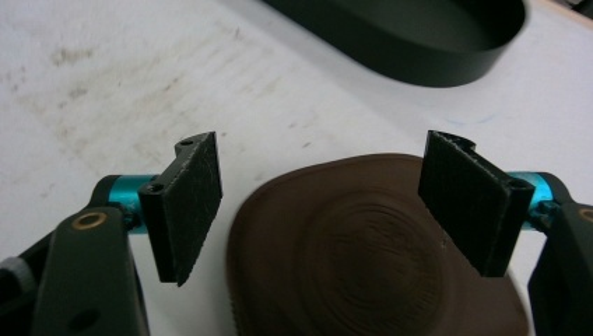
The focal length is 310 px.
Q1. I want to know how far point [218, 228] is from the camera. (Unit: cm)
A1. 13.6

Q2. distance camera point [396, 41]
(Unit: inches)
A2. 7.1

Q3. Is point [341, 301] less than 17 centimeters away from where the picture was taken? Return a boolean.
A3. True

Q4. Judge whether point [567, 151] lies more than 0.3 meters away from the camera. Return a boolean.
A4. False

